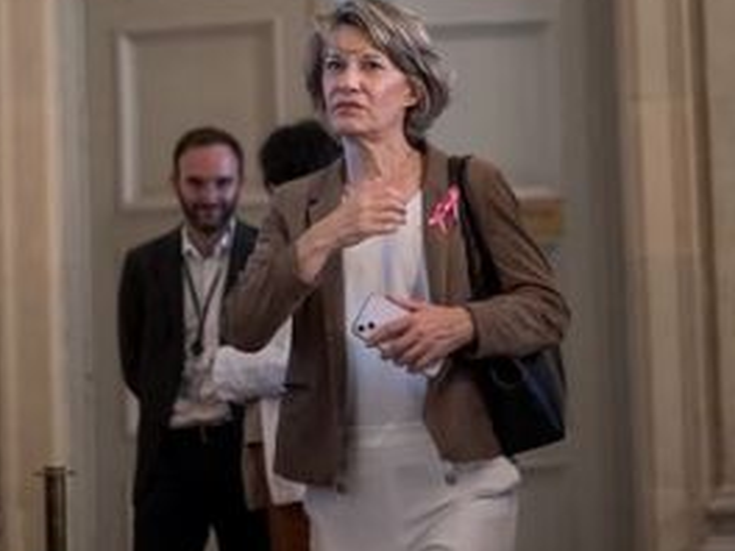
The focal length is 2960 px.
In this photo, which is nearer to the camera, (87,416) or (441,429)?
(441,429)

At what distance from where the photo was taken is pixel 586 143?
33.0 feet

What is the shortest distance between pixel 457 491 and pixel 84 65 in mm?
5263

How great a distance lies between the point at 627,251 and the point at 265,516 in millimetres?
2371

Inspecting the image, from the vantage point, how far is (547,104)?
10104 millimetres

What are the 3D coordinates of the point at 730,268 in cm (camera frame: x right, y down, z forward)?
(119, -2, 964)

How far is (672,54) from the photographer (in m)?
9.76

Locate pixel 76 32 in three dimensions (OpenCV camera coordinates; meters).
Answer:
(-0.99, -0.83, 10.13)

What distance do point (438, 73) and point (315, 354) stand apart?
1.88 ft

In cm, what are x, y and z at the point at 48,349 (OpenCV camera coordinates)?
(-103, 24, 965)

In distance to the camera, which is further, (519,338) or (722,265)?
(722,265)

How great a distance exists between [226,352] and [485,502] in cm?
200

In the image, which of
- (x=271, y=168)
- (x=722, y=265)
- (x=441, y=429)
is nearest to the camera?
(x=441, y=429)

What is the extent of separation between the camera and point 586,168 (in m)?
10.0

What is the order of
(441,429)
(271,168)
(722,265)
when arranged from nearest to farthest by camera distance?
(441,429), (271,168), (722,265)

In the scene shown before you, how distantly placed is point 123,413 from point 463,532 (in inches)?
195

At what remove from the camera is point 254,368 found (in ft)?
22.6

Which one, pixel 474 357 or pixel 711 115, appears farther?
pixel 711 115

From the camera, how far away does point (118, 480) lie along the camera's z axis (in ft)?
32.6

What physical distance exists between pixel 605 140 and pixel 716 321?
79 cm

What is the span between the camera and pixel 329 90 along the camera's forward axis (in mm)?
5303

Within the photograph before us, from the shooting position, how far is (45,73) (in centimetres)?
975

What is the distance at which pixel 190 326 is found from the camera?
26.1 feet
